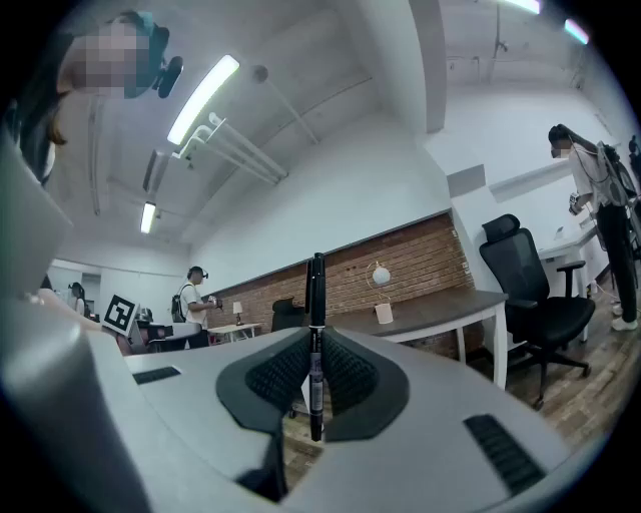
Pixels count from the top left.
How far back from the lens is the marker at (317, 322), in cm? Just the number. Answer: 10.5
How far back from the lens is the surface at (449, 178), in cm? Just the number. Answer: 94.6
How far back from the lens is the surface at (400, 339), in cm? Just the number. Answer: 62.2
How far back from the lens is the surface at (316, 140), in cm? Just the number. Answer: 197.7
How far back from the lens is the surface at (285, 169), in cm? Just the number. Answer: 225.7
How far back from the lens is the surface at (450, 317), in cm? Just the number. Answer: 52.0
